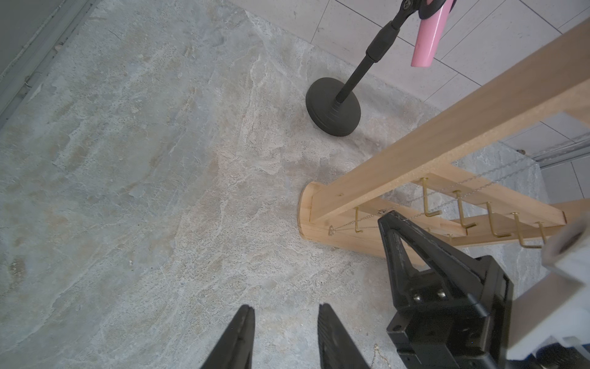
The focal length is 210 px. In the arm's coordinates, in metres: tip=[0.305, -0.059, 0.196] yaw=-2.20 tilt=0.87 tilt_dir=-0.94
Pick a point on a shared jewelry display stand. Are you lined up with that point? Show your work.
Shared jewelry display stand: at (446, 133)
Where the gripper would land if lowered vertically: (237, 287)
Gap right in the picture ≈ 0.132 m
Gap up in the picture ≈ 0.113 m
Picture right, in the arm's axes = (cos(yaw), sin(yaw)) = (cos(-2.20), sin(-2.20)) = (-0.589, -0.808)
Picture up, in the arm's axes = (-sin(yaw), cos(yaw)) = (0.808, -0.589)
Move = gap right × picture right + gap up × picture up = 0.132 × (-0.589, -0.808) + 0.113 × (0.808, -0.589) = (0.014, -0.173) m
Goal = tip + move = (0.305, -0.059) + (0.014, -0.173) = (0.319, -0.232) m
Length of the move = √(0.014² + (-0.173)²) = 0.174 m
Lined up (within 0.02 m)? 0.174 ≥ 0.02, so no
